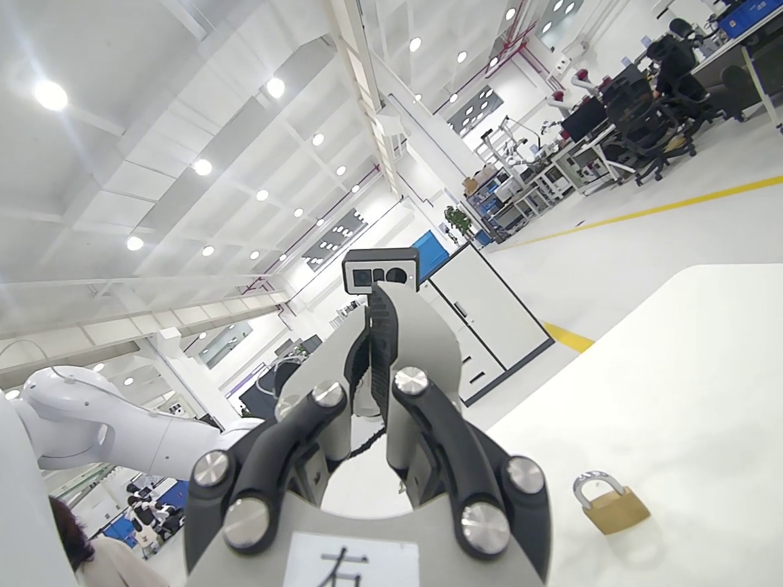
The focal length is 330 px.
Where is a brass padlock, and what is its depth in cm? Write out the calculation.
Location: (618, 510)
Edge pixels: (589, 518), (624, 487)
Size in pixels = √((624 − 589)² + (518 − 487)²) = 47 px
Real size ≈ 3.9 cm
Depth = focal length × real size ÷ size in pixels = 330 × 3.9 ÷ 47 = 27.4 cm
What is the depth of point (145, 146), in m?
3.33
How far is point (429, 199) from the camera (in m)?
6.68
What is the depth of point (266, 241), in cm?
690.2
